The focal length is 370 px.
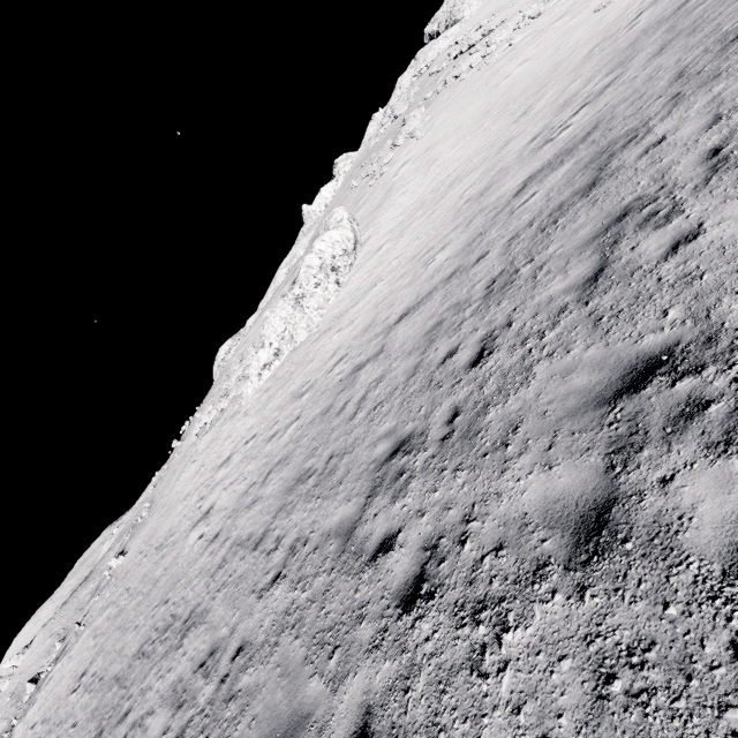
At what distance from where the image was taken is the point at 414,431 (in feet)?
22.7

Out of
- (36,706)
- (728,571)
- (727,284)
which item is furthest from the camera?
(36,706)

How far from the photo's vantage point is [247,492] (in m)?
12.8

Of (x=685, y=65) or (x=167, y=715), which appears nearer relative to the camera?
(x=167, y=715)

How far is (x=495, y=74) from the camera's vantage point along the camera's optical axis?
2519cm

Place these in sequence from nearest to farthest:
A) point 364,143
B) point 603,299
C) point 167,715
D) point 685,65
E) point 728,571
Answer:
point 728,571 → point 603,299 → point 167,715 → point 685,65 → point 364,143

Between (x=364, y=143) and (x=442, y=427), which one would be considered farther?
(x=364, y=143)

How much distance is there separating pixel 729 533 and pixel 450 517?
2.73 metres

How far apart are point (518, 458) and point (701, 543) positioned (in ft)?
6.45

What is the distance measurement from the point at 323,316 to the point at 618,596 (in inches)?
741

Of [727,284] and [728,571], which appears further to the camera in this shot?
[727,284]

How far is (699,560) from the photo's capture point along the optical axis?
2557 millimetres

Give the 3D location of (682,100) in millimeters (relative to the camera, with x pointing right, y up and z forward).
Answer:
(6774, 5801, 7984)

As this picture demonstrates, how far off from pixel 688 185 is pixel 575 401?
14.1ft

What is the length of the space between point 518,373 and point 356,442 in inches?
168

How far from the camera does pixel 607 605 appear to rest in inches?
111

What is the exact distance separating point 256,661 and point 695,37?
18226 mm

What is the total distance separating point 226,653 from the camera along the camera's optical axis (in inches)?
277

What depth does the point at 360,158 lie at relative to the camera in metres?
41.3

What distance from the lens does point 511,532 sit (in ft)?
12.8

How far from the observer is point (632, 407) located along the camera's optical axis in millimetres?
3766

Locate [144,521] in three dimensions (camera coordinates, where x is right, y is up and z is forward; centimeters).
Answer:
(-1411, -961, 2322)

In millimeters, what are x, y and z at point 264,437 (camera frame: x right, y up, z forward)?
(-4379, -2879, 15484)
